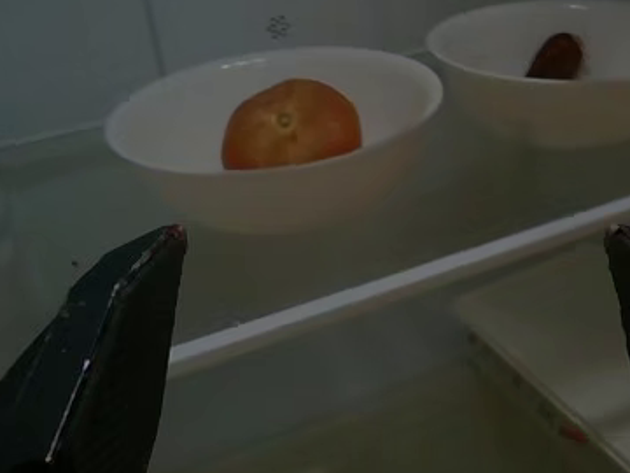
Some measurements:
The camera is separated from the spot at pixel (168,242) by 0.099 m.
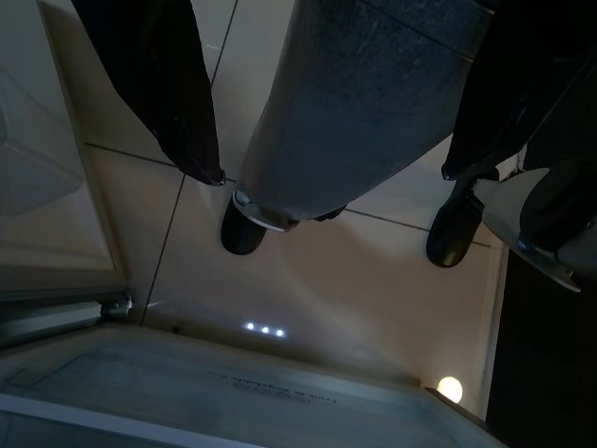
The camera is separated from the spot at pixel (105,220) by 0.517 m.
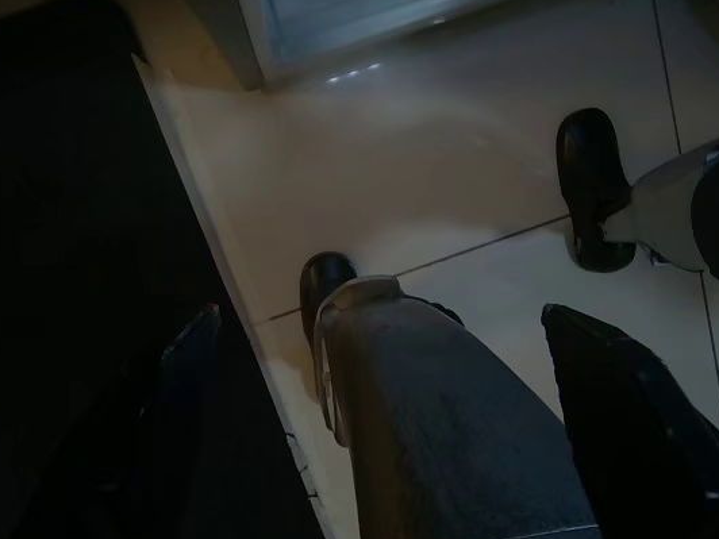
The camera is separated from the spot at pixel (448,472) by 0.135 m.
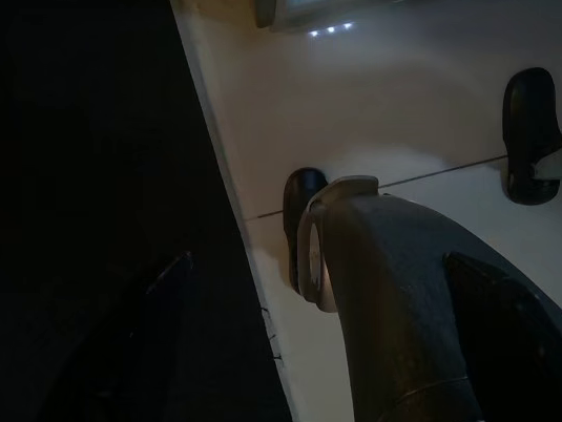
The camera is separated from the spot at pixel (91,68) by 0.547 m.
